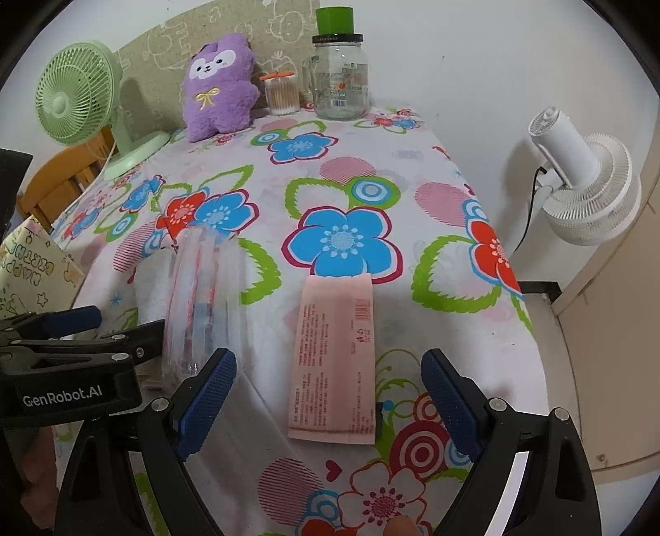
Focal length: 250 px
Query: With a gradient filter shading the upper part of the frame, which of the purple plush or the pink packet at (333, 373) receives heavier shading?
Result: the purple plush
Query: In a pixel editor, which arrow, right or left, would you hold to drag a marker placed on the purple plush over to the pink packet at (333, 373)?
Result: right
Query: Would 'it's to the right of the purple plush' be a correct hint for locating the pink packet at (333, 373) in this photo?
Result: yes
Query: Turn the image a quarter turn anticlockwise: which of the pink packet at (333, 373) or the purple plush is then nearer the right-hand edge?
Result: the pink packet
